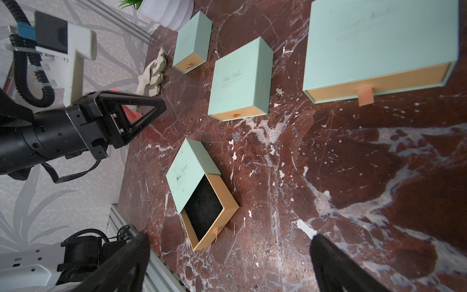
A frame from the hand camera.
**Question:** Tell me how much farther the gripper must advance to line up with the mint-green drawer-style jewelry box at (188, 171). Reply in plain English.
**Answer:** Around 17.0 cm forward.

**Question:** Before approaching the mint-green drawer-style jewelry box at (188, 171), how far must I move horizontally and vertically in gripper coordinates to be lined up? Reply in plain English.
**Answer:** You'd move 7.0 cm to the left and 7.3 cm down.

